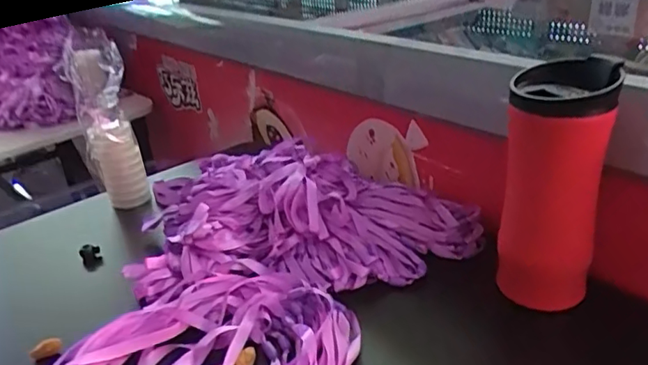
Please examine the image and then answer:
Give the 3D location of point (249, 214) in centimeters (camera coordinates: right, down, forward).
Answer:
(-7.7, 3.3, 57.1)

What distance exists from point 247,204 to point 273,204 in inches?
1.41

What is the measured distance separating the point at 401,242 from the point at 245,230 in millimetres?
157

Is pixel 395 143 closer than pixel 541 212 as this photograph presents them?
No

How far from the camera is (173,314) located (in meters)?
0.46

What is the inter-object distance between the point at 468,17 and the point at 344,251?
1.02 metres

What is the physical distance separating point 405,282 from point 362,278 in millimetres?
39

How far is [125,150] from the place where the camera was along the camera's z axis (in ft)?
2.26

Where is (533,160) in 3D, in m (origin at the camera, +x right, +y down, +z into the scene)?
(0.160, -0.017, 0.423)

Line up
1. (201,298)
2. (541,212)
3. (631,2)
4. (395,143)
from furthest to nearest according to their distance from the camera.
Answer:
(631,2) > (395,143) > (201,298) > (541,212)

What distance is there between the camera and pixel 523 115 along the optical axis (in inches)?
16.14

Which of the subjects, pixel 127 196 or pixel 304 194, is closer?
pixel 304 194

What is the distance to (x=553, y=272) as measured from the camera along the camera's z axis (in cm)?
45.6

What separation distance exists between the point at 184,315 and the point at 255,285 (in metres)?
0.07

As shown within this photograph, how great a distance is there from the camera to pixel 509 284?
47.3 centimetres

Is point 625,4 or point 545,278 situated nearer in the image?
point 545,278

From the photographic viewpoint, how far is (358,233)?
54.6 cm

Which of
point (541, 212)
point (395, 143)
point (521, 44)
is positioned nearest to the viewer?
point (541, 212)

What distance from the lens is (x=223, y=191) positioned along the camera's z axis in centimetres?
58.9

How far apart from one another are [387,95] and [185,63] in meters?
0.52

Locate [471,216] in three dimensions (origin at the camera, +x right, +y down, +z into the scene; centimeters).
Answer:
(14.9, 3.5, 55.9)

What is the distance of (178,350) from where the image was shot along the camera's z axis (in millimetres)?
448

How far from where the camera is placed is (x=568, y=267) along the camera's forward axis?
17.86 inches
